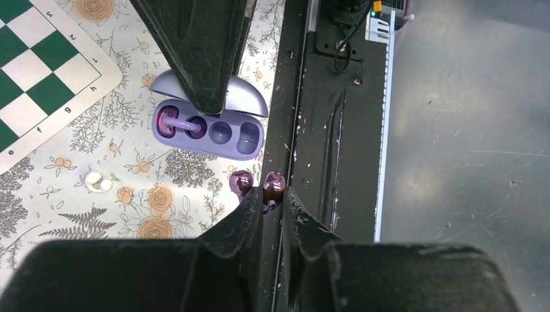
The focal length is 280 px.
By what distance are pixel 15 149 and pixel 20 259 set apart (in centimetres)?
12.0

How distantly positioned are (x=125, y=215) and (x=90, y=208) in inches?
1.53

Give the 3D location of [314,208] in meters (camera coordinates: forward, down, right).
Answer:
(0.359, 0.063, 0.049)

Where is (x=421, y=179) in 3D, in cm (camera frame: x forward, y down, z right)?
(39.0, 2.9, 20.5)

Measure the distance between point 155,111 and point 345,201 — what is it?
27.5 cm

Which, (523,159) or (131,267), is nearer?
(131,267)

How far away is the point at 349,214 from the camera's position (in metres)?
0.364

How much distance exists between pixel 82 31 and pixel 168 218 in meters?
0.250

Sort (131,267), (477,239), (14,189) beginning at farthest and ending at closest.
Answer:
1. (477,239)
2. (14,189)
3. (131,267)

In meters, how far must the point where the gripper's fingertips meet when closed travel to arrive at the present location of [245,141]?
0.035

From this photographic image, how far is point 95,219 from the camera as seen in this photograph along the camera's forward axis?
31.4 cm

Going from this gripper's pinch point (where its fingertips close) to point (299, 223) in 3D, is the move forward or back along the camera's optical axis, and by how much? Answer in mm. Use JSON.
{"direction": "back", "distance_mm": 55}

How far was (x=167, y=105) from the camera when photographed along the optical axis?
155 millimetres

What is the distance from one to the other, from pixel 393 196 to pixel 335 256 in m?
0.378

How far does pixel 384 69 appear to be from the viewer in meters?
0.397

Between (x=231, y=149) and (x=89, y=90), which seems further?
(x=89, y=90)

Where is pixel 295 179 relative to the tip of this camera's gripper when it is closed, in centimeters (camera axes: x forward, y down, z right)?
(21.0, 0.7, 2.7)

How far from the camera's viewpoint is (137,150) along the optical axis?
1.085ft

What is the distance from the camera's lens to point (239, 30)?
124 mm

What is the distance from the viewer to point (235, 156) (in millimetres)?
160

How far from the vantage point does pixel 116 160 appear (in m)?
0.325

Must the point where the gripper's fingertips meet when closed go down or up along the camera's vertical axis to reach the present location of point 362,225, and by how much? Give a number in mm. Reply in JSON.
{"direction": "down", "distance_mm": 69}

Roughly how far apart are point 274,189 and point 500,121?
456 mm

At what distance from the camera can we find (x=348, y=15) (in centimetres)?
39.0

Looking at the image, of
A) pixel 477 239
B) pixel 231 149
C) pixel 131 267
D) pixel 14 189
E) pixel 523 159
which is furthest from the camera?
pixel 523 159

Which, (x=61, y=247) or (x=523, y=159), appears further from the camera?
(x=523, y=159)

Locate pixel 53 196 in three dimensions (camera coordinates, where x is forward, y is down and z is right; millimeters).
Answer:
(309, 42, -250)
